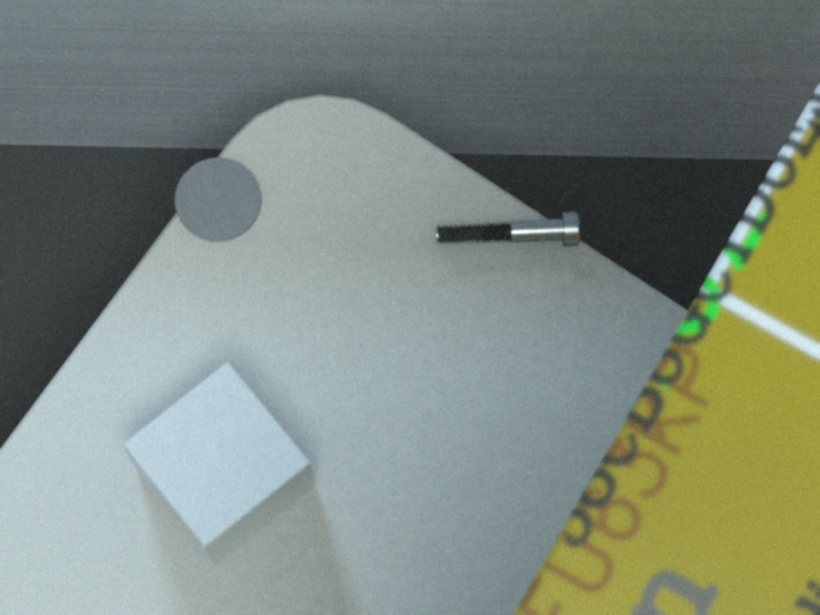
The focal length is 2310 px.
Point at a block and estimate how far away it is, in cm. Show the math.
Position in the image: (221, 463)
Endpoints: (167, 506), (275, 420)
Apparent size = √((275 − 167)² + (506 − 420)²) = 138 px
Actual size ≈ 3.4 cm
Distance = focal length × actual size / apparent size = 2310 × 3.4 / 138 = 56.9 cm
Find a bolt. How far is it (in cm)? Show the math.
Position in the image: (515, 231)
Endpoints: (436, 229), (579, 229)
Apparent size = 579 − 436 = 143 px
Actual size ≈ 3.8 cm
Distance = focal length × actual size / apparent size = 2310 × 3.8 / 143 = 61.4 cm
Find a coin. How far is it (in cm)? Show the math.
Position in the image: (218, 200)
Endpoints: (179, 219), (257, 180)
Apparent size = √((257 − 179)² + (219 − 180)²) = 87 px
Actual size ≈ 2.3 cm
Distance = focal length × actual size / apparent size = 2310 × 2.3 / 87 = 61.1 cm
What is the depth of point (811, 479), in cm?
30.3
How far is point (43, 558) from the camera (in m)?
0.60
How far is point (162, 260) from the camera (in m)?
0.62
